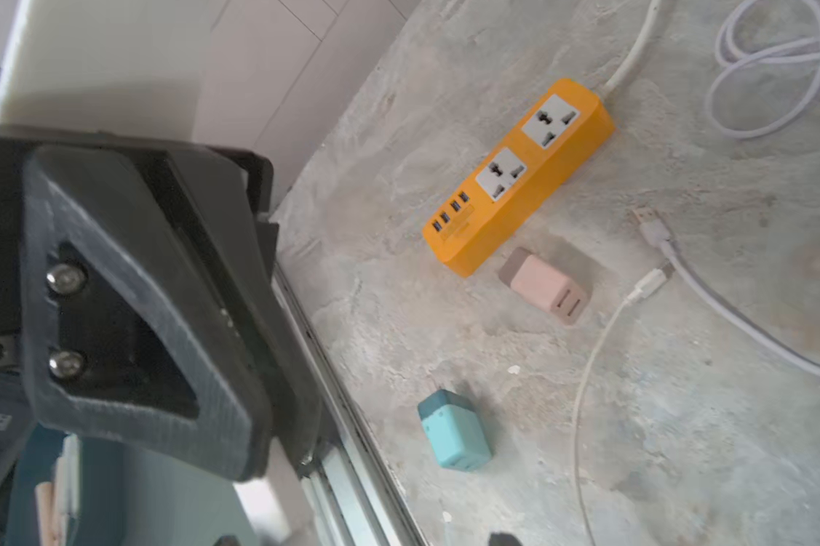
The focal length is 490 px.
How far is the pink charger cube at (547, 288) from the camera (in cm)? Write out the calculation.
Physical size ≈ 6.0 cm
Endpoints: (505, 261), (582, 310)
Size in pixels = √((582 − 505)² + (310 − 261)²) = 91 px
Depth = focal length × physical size / size in pixels = 490 × 6.0 / 91 = 32.3 cm
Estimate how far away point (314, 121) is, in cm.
72.9
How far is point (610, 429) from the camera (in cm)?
30.0
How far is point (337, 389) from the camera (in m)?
0.480
